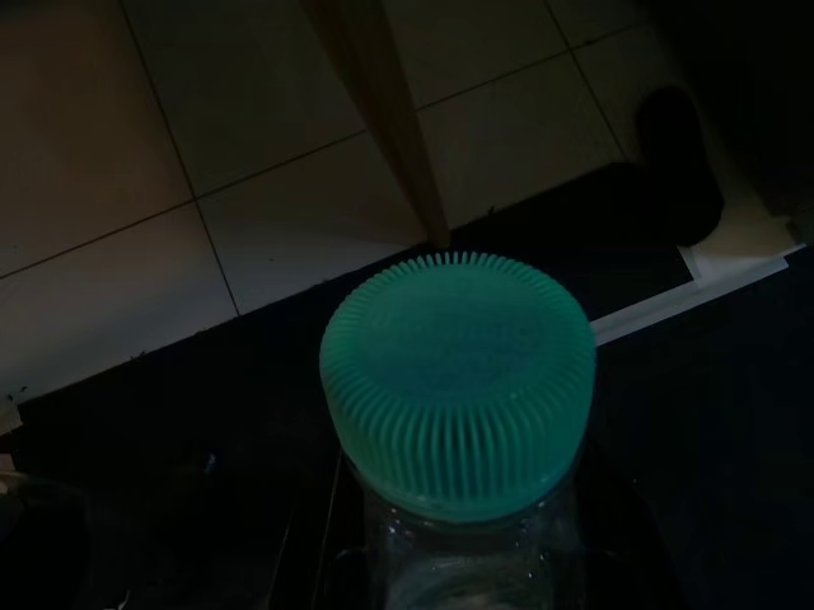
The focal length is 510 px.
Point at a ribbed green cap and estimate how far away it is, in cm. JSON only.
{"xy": [458, 383], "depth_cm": 6.2}
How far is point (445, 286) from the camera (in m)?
0.072
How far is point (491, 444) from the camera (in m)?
0.061
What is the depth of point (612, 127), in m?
0.652
